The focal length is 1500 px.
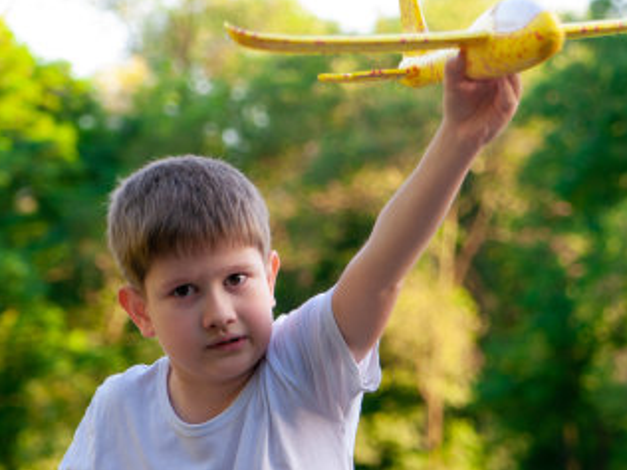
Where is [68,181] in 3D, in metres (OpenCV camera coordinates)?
(-5.35, -1.17, 33.20)

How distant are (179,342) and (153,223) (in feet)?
0.76

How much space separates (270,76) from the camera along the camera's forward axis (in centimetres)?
3289

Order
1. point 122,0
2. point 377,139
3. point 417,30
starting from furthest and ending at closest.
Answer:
point 122,0 > point 377,139 > point 417,30

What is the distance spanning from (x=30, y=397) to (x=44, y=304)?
206cm

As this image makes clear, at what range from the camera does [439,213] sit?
2586 mm

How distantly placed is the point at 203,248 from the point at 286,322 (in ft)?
0.82

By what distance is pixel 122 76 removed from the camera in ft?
119

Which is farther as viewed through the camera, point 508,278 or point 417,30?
point 508,278

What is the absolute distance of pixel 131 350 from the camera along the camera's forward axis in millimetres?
32831

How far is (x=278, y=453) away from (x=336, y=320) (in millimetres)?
290

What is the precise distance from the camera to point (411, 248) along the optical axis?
2636mm

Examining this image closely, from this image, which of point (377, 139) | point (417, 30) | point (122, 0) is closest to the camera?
point (417, 30)

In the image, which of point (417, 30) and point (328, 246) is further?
point (328, 246)

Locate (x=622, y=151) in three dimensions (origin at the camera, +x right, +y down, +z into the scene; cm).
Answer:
(629, -170, 3044)

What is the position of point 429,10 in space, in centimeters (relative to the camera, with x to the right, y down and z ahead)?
(225, -434, 2915)

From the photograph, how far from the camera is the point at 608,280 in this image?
27727 millimetres

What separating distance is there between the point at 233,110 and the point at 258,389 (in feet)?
100

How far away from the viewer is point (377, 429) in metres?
32.0

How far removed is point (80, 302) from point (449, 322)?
337 inches

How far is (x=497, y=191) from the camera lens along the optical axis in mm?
32597

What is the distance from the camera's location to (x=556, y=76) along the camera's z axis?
30.4 meters
